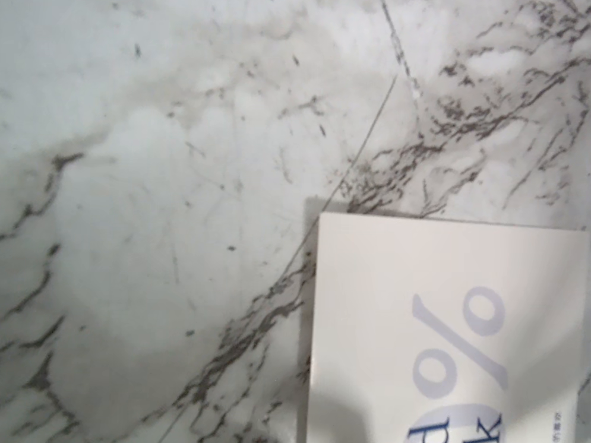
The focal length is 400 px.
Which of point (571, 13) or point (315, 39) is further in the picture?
point (571, 13)

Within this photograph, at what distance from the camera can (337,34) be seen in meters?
0.090

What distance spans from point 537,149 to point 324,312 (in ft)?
0.246

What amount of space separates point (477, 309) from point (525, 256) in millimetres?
22

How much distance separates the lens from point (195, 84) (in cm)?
8.2

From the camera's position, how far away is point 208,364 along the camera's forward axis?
0.270ft

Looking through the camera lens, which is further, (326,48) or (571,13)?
(571,13)

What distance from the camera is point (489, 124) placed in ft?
0.338

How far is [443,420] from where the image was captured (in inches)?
3.74

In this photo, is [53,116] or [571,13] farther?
[571,13]

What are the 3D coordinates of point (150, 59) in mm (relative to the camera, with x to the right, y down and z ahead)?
(-26, -28, 79)

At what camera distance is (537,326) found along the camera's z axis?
0.352 ft

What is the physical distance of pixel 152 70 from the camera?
79 mm

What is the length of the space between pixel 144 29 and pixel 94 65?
1.1cm

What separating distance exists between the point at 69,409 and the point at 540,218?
122mm

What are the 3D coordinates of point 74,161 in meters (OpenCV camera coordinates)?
(-0.039, -0.010, 0.076)

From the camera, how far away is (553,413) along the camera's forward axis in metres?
0.109

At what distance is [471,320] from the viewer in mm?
100

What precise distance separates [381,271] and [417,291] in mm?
11

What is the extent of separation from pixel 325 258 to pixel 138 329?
41 millimetres

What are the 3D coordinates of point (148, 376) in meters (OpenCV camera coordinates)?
(-0.029, 0.029, 0.080)
